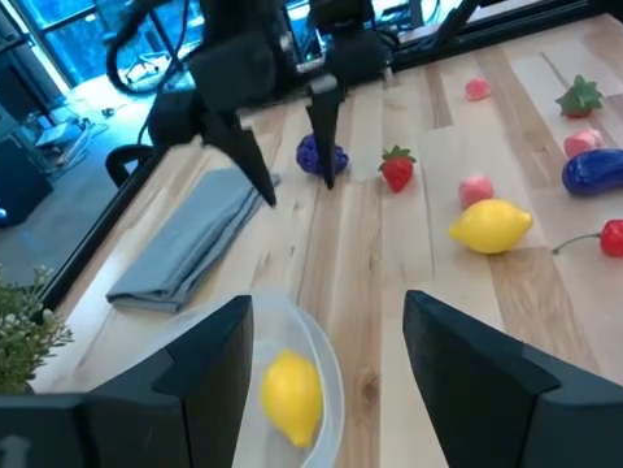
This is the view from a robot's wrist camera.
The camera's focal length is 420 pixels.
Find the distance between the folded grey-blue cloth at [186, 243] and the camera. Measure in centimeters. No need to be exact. 48 centimeters
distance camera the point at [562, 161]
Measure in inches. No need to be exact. 16 inches
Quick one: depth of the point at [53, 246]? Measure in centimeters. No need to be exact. 252 centimeters
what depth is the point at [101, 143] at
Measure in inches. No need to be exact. 147 inches
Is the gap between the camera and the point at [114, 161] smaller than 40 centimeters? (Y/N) N
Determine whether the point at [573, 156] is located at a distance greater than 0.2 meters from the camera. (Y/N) Y
